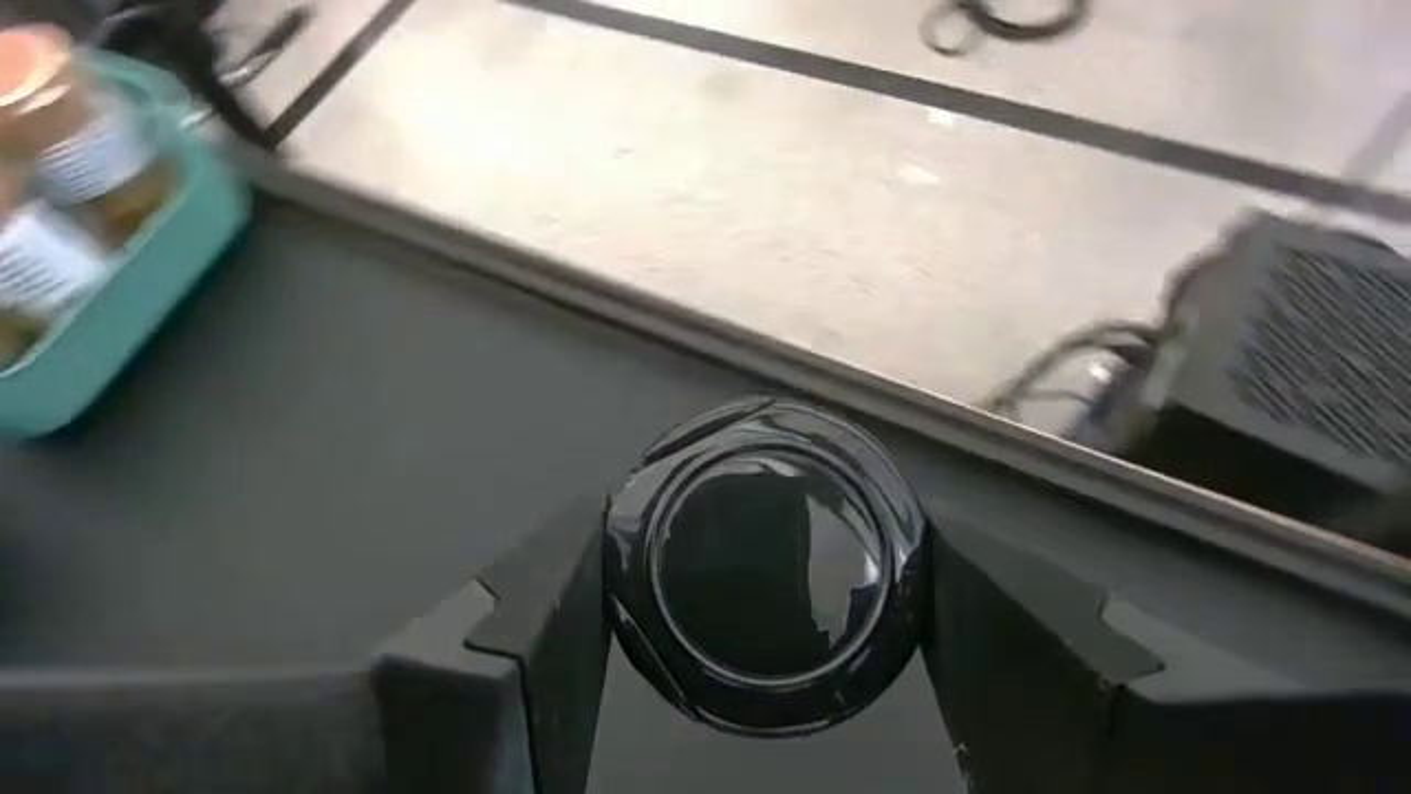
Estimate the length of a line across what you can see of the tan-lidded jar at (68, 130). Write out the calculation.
Actual size ≈ 5.6 cm
Edge pixels: (29, 165), (111, 94)
Size in the image = √((111 − 29)² + (165 − 94)²) = 108 px
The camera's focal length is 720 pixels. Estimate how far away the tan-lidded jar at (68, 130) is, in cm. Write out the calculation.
Depth = focal length × actual size / size in the image = 720 × 5.6 / 108 = 37.3 cm
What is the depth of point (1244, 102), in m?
1.423
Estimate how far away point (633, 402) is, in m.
0.357
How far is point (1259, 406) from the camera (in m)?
0.590
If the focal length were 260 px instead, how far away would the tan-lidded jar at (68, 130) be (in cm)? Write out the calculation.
Depth = focal length × actual size / size in the image = 260 × 5.6 / 108 = 13.5 cm
